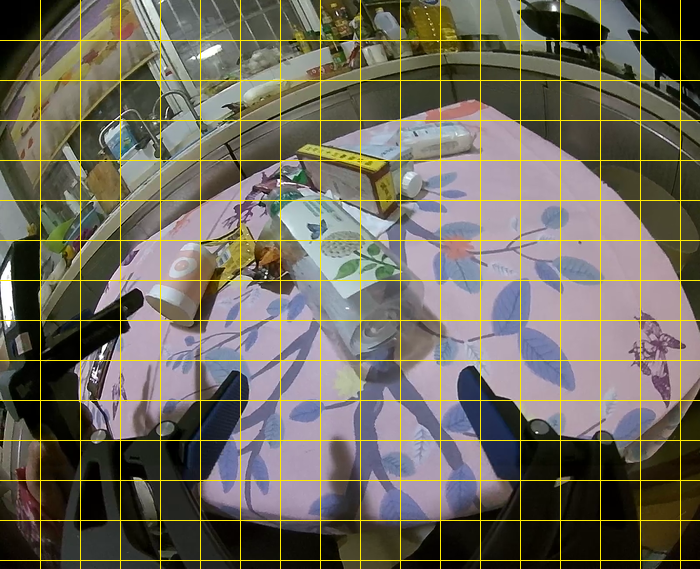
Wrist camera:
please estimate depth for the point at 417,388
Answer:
approximately 16 cm
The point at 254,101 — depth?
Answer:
approximately 75 cm
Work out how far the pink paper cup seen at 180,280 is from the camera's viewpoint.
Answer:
approximately 25 cm
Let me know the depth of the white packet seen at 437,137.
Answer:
approximately 28 cm
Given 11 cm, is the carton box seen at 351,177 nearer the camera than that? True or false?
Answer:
false
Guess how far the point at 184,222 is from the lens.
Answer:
approximately 52 cm
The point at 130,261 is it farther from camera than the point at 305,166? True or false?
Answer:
true
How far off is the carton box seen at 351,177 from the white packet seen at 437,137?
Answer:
approximately 15 cm
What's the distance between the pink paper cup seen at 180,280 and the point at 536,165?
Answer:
approximately 43 cm
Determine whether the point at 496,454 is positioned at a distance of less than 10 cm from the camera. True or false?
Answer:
true
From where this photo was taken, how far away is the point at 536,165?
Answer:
approximately 23 cm
